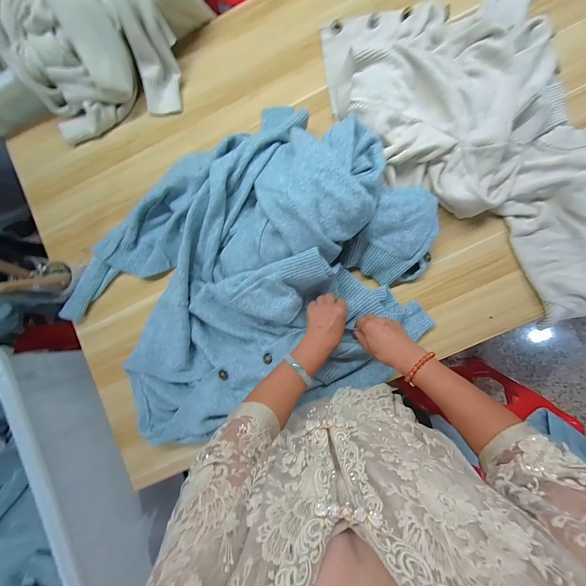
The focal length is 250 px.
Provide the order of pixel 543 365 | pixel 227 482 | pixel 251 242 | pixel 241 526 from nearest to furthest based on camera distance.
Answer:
pixel 241 526
pixel 227 482
pixel 251 242
pixel 543 365

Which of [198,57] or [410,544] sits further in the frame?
[198,57]

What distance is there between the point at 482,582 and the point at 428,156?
0.626 m

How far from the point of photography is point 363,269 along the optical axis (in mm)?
552

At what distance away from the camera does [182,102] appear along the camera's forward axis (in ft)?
2.101

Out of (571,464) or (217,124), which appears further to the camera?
(217,124)

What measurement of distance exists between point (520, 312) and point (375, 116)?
0.518 meters

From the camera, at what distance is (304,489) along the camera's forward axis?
0.242 metres

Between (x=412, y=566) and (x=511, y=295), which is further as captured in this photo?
(x=511, y=295)

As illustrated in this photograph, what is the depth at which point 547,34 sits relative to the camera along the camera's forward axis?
1.693 ft

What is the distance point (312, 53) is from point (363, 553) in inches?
37.23

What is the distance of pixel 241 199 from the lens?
1.720 ft

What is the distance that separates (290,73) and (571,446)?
1.239m

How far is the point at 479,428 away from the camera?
327 millimetres

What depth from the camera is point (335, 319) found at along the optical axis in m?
0.468

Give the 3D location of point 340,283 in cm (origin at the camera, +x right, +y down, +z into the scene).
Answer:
(10.6, -2.2, 55.9)

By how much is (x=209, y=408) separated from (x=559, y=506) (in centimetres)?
50.9

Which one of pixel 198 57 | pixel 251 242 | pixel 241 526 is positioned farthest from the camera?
pixel 198 57

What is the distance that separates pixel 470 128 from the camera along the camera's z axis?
1.621 feet

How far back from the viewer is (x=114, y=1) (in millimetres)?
517

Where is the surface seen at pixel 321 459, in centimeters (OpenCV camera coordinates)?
(3.1, 18.1, 27.2)

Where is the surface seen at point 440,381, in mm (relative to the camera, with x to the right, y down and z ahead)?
(217, 129, 366)

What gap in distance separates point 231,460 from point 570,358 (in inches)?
63.09
